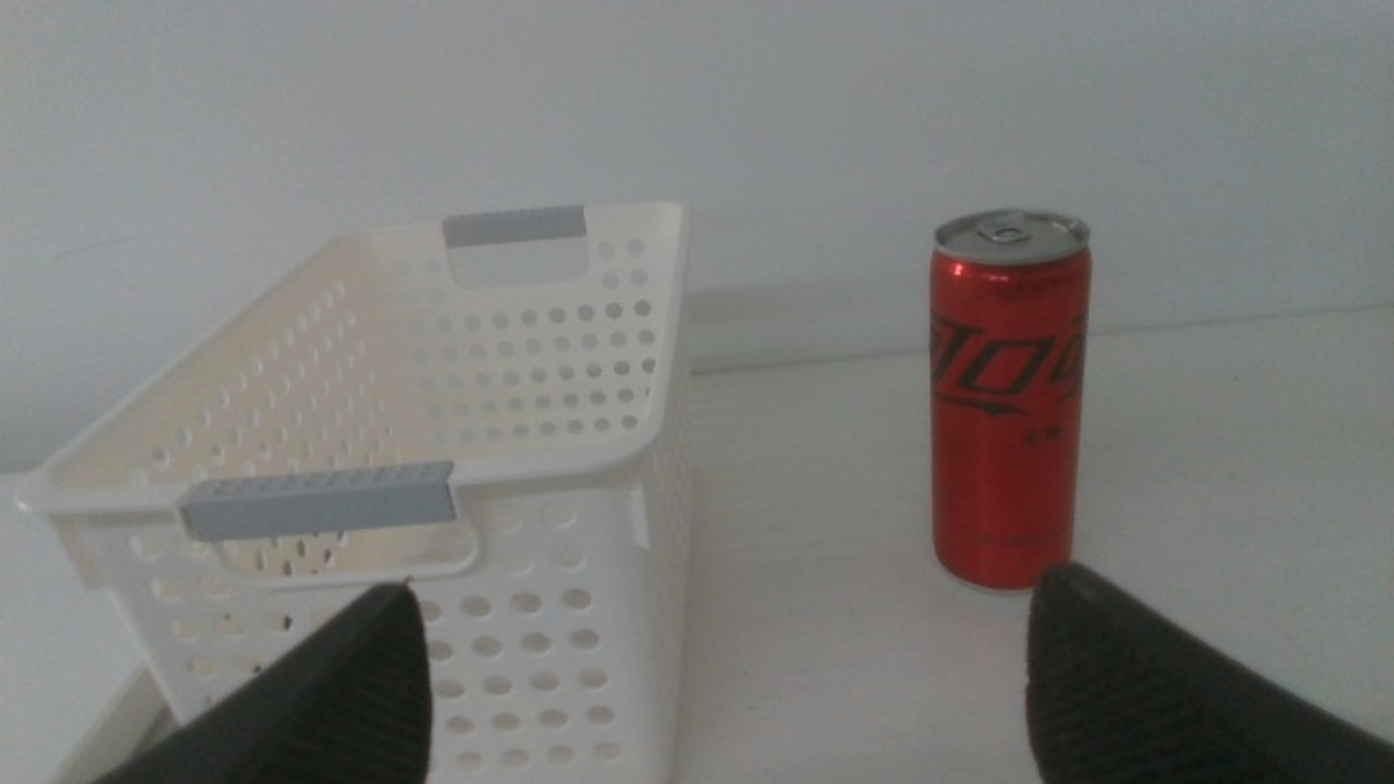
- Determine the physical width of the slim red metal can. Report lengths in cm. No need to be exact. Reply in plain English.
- The real width of the slim red metal can is roughly 5 cm.
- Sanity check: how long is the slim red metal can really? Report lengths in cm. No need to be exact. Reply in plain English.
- The estimated length of the slim red metal can is 15 cm.
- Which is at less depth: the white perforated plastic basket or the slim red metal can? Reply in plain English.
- Comparing how far the white perforated plastic basket and the slim red metal can are from the camera, the nearer is the slim red metal can.
